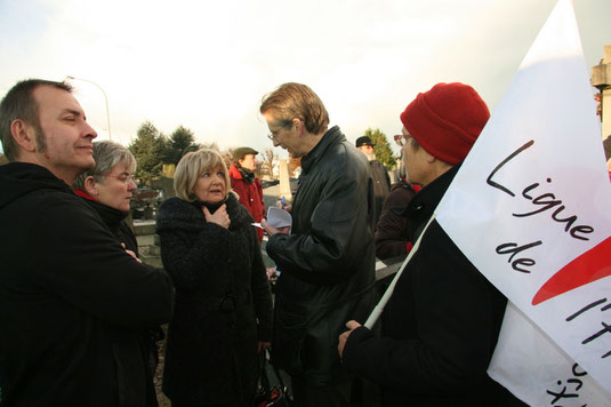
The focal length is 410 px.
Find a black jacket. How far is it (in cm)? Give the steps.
Location: (324, 260)
Edges: (306, 378), (338, 129)
Size in the image = √((338 − 306)² + (378 − 129)²) = 251 px
Physical size ≈ 94.0 cm
Distance from the camera = focal length × physical size / size in the image = 410 × 94.0 / 251 = 153.5 cm
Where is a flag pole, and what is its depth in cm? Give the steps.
Location: (395, 279)
Edges: (368, 328), (434, 214)
Size in the image = √((434 − 368)² + (328 − 214)²) = 132 px
Physical size ≈ 39.2 cm
Distance from the camera = focal length × physical size / size in the image = 410 × 39.2 / 132 = 121.8 cm
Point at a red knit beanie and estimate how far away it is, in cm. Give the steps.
Location: (447, 120)
Edges: (409, 132), (487, 108)
Size in the image = √((487 − 409)² + (132 − 108)²) = 82 px
Physical size ≈ 23.5 cm
Distance from the camera = focal length × physical size / size in the image = 410 × 23.5 / 82 = 117.5 cm
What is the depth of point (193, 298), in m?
1.718
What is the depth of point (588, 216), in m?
0.897
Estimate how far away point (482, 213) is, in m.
0.952
